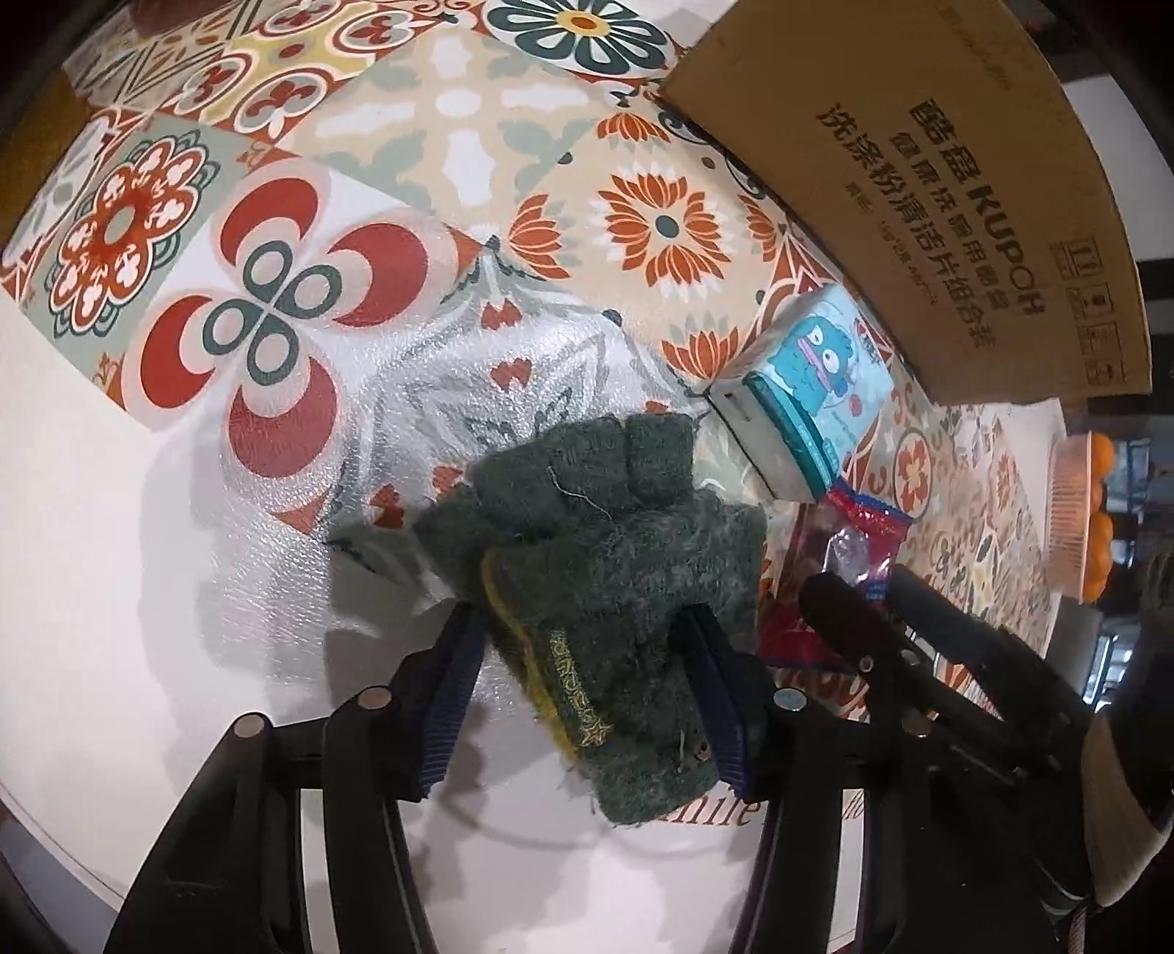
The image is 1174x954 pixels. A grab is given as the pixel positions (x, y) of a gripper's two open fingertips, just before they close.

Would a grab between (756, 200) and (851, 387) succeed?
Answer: No

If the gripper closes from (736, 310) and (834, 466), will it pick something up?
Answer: Yes

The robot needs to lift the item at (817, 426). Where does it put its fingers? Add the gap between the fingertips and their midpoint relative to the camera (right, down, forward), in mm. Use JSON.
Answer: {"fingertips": [[743, 280], [832, 489]], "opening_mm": 90, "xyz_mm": [81, -42, 154]}

